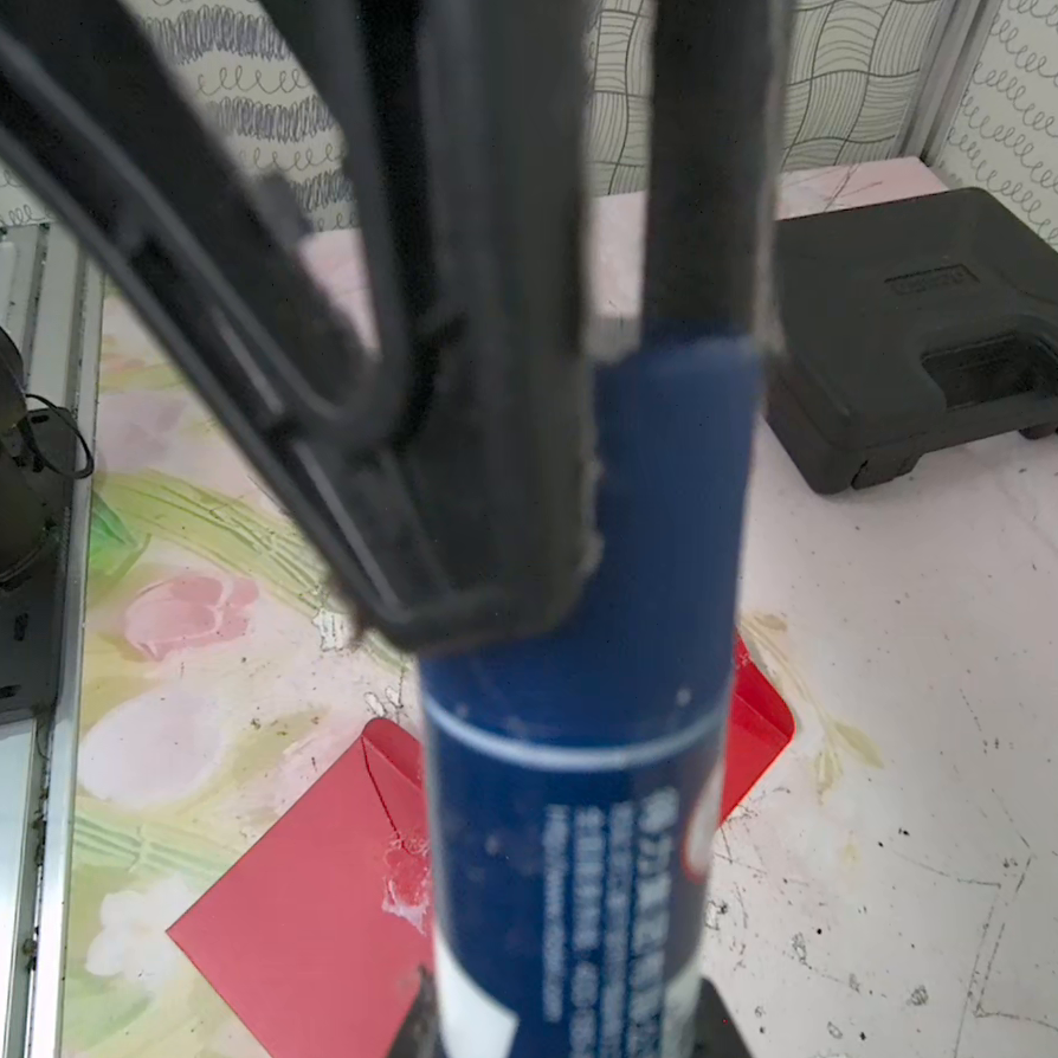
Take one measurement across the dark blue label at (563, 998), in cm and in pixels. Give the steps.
Physical size ≈ 2.2 cm
Edges: (439, 1003), (696, 993)
Size in pixels = √((696 − 439)² + (1003 − 993)²) = 257 px
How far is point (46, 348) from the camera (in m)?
0.531
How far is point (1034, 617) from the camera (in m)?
0.448
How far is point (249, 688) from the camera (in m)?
0.400
